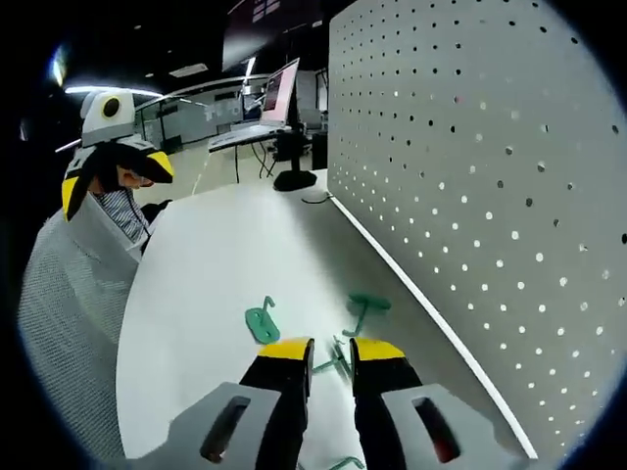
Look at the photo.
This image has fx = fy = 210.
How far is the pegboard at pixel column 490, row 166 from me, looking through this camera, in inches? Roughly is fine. 4 inches.
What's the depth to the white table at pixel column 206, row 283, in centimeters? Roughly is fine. 23 centimeters.
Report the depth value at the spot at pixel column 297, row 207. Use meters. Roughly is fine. 0.38 meters.
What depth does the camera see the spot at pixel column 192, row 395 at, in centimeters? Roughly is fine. 12 centimeters.
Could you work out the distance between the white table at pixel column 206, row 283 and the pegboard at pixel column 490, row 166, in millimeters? 310 millimeters.
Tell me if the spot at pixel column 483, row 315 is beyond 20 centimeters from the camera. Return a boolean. False
